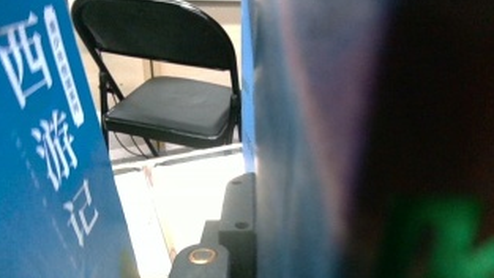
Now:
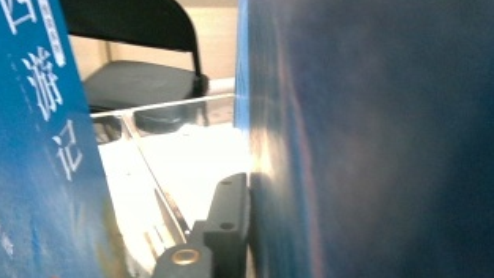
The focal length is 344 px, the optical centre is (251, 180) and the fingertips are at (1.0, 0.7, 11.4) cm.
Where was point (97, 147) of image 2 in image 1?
[118, 197]
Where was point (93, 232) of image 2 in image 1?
out of view
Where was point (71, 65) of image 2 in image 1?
[92, 120]
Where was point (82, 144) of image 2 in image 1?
[100, 200]
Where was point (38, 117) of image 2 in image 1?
[46, 190]
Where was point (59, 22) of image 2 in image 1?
[79, 80]
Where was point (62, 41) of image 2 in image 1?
[82, 99]
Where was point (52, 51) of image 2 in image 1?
[70, 111]
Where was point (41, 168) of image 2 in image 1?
[45, 248]
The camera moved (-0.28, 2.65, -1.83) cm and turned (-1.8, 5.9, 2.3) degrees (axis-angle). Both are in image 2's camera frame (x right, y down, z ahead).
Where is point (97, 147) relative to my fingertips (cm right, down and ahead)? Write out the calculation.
In image 1: (118, 197)
Lens distortion: small
Without the rotation = (118, 197) rotated by (1.8, -5.9, -2.3) degrees = (76, 193)
Parallax in y = 193 - 147 = 46 px
Pixels from centre = 193 - 180 = 13 px
Depth = (focal length * move down - pixels from centre * move ahead) / parallax = (344 * 2.65 - 13 * (-1.83)) / 46 = (911.6 - (-23.79)) / 46 = 935.39 / 46 = 20.3 cm
Right of the camera = (x - centre x) * depth / focal length = (97 - 251) * 20.3 / 344 = -9.1 cm
Down from the camera = (y - centre y) * depth / focal length = (147 - 180) * 20.3 / 344 = -1.9 cm
Offset = (right, down, depth) - fingertips = (-9.1, -1.9, 20.3) - (1.0, 0.7, 11.4) = (-10.1, -2.6, 8.9) cm
Is that point where the fingertips would close? no
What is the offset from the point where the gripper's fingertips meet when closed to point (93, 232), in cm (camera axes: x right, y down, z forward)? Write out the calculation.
In image 1: out of view, so can't triangulate
Depth: about 18.5 cm
Right of the camera = (x - centre x) * depth / focal length = (93 - 251) * 18.5 / 344 = -8.5 cm
Down from the camera = (y - centre y) * depth / focal length = (232 - 180) * 18.5 / 344 = 2.8 cm
Offset = (right, down, depth) - fingertips = (-8.5, 2.8, 18.5) - (1.0, 0.7, 11.4) = (-9.5, 2.1, 7.1) cm
Is that point where the fingertips would close? no
